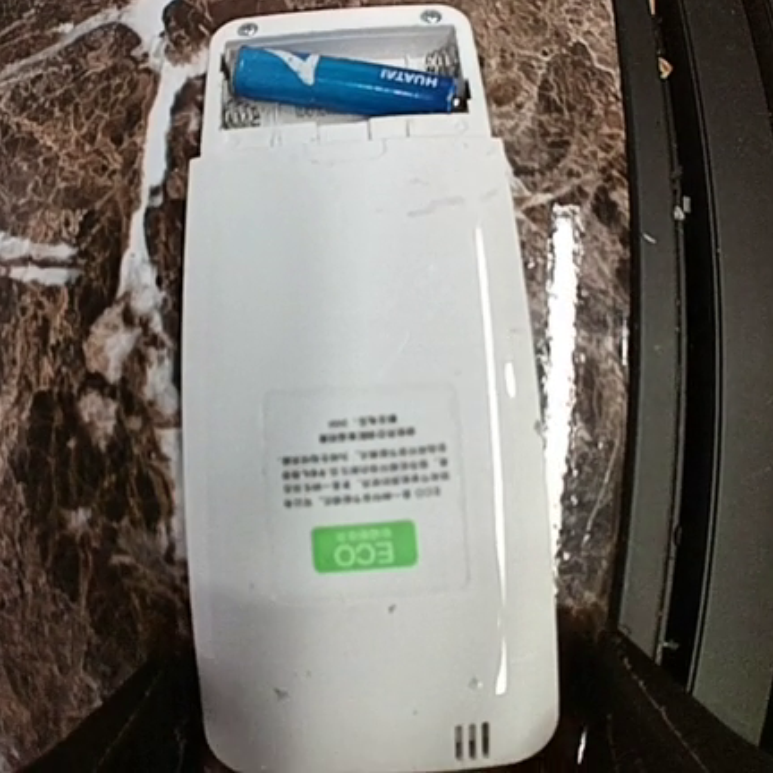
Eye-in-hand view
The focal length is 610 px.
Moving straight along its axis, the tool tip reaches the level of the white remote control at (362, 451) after 11 mm.
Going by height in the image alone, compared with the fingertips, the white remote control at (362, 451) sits higher.
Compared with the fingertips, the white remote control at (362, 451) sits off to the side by 5 mm left.
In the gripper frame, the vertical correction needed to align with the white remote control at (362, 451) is 38 mm up.
